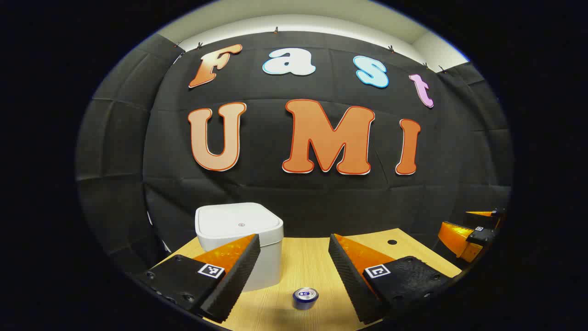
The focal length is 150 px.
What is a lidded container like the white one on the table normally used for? Holding rubbish or storing things
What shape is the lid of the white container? The lid is square with rounded corners.
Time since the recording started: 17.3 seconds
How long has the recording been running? The recording has been running for 17.3 seconds.
Work out how far point (x=298, y=220) is from the camera's viewpoint. 60.5 centimetres
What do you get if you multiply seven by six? Seven multiplied by six is forty-two.
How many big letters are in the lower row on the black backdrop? Three letters
